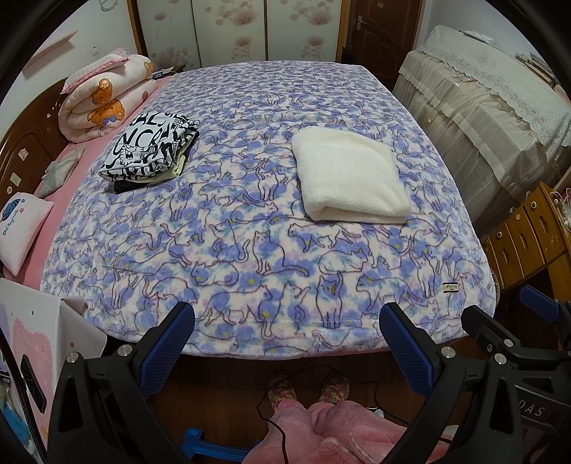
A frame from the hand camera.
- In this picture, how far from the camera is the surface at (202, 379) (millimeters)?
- 805 mm.
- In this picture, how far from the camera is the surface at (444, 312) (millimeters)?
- 398 mm.
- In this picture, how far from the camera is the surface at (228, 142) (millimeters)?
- 657 mm.
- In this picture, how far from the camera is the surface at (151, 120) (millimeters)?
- 616 mm.
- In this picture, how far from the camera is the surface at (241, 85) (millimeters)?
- 959 mm.
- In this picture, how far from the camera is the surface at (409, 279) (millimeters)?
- 435 mm.
